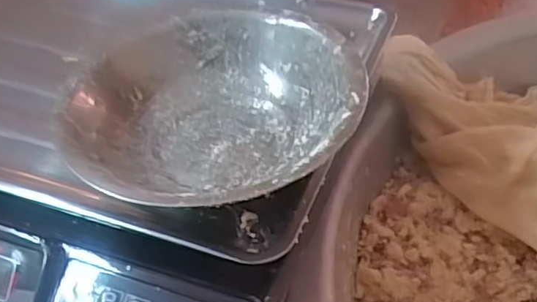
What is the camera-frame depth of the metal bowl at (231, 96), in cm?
33.4
